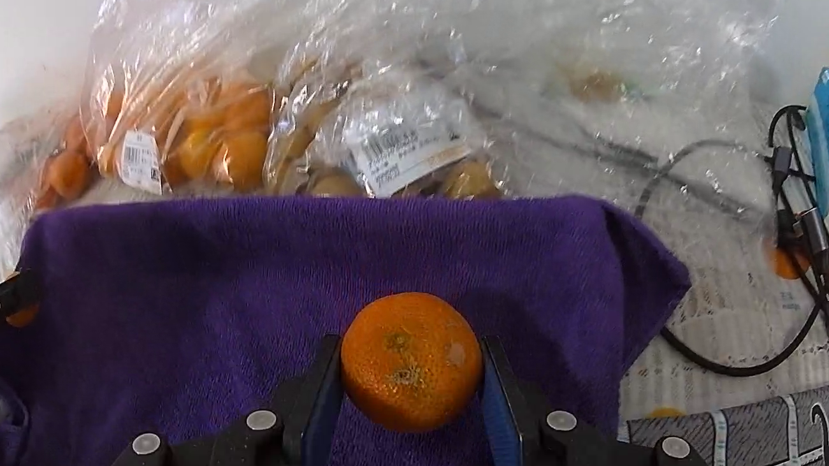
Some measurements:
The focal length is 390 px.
Could you tell me the width of the mandarin? Give it in millimeters. Roughly is fine. Number only.
Answer: 37
Estimate how far from the lens the purple towel is. Give it in millimeters. Roughly is fine. Number only.
Answer: 159
